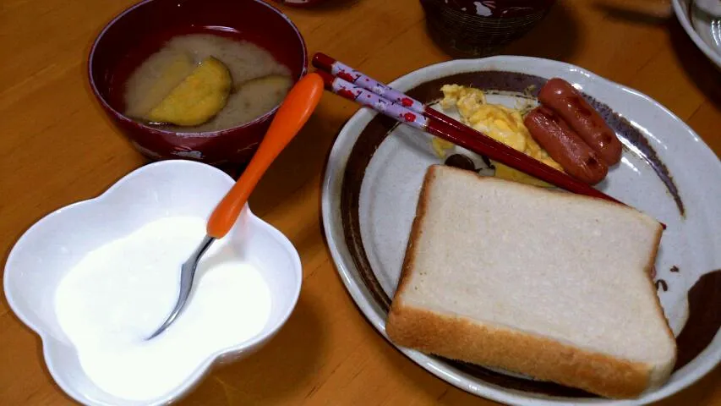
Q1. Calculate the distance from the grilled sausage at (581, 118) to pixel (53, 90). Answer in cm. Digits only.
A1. 26.7

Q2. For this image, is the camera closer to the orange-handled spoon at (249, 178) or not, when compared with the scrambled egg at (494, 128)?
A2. Yes.

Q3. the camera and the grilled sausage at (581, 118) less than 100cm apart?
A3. Yes.

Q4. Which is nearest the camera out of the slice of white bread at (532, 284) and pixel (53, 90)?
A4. slice of white bread at (532, 284)

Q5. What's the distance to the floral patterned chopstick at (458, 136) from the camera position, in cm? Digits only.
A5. 45.9

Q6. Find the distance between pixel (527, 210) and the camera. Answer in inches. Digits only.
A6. 17.4

